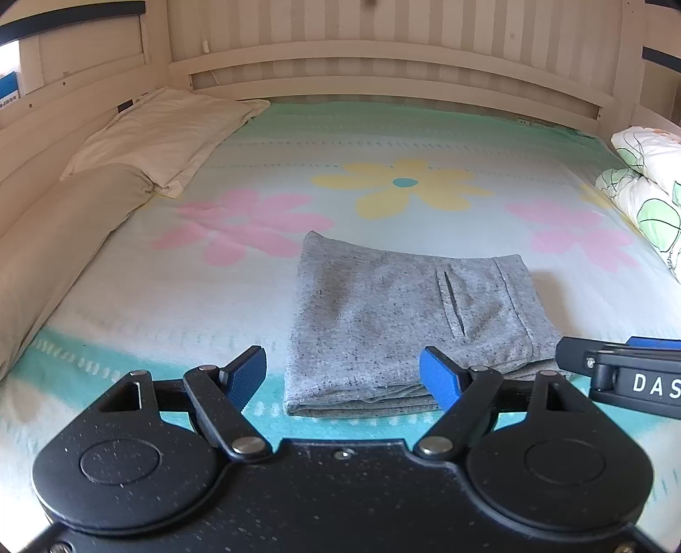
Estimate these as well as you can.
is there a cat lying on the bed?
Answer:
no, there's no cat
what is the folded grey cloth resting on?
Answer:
it's lying on the flowered bedspread.
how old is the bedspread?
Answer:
i can't tell its age from a photo.
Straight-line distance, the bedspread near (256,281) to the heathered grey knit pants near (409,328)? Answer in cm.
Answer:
21.6 centimetres
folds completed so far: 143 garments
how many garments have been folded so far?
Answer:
143 garments
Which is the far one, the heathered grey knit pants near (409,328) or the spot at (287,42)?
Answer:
the spot at (287,42)
